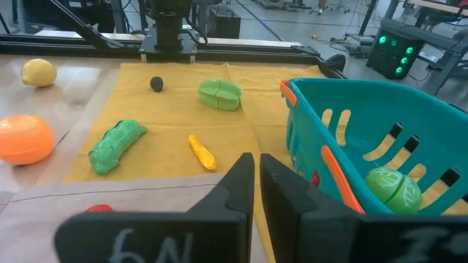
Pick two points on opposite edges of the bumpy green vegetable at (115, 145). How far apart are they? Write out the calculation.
Real size ≈ 2.9 cm
Edges: (104, 135), (123, 152)
Size in the image = sqrt((123 - 104)^2 + (152 - 135)^2) = 25 px
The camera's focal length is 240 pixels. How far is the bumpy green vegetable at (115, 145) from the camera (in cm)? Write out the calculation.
Distance from the camera = focal length * real size / size in the image = 240 * 2.9 / 25 = 27.8 cm
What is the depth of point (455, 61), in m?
2.481
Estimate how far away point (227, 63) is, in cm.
55.6
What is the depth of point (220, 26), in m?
2.246
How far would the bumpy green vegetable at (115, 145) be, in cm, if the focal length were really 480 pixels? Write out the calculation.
Distance from the camera = focal length * real size / size in the image = 480 * 2.9 / 25 = 55.7 cm
